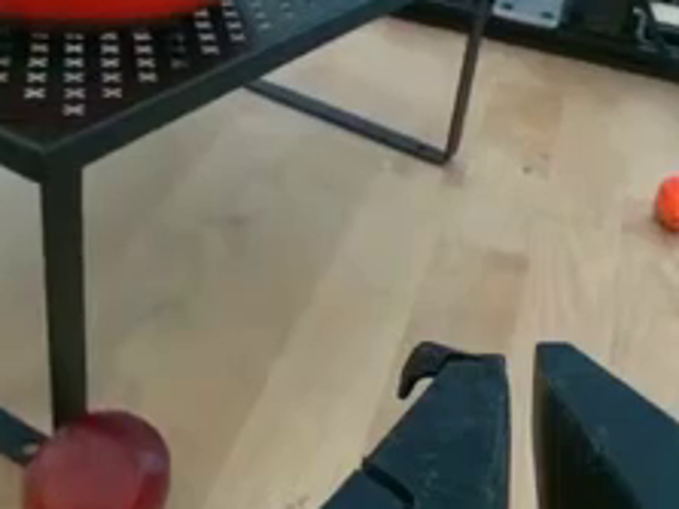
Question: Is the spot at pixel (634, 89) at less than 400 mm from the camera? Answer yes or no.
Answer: No

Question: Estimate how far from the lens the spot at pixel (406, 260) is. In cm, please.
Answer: Roughly 49.8 cm from the viewpoint.

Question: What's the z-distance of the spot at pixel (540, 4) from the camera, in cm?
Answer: Approximately 77.0 cm.

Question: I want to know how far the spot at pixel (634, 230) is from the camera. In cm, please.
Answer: Estimated at 54.3 cm.

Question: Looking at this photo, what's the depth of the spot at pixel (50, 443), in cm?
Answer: It's about 32.5 cm away.

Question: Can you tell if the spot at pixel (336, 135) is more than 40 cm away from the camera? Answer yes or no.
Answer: Yes

